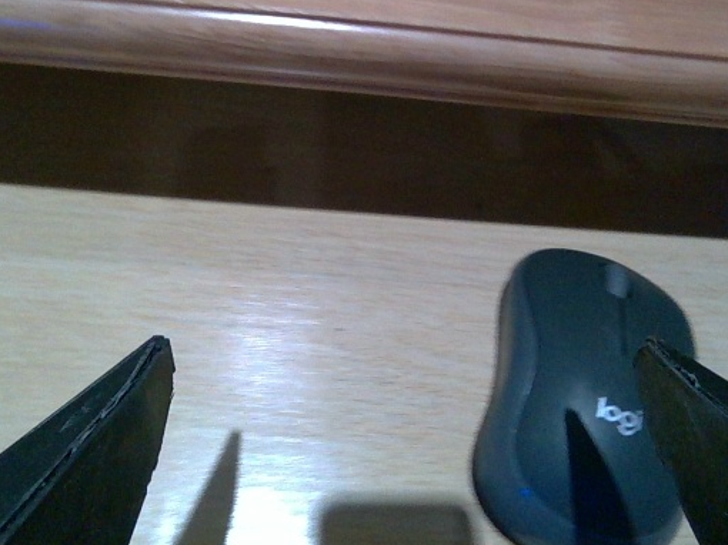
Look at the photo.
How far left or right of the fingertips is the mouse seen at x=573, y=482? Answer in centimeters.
right: 5 cm
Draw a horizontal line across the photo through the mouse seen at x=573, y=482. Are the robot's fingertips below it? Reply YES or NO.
NO
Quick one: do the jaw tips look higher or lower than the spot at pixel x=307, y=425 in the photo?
higher
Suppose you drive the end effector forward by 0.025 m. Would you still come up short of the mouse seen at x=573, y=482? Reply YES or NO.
NO
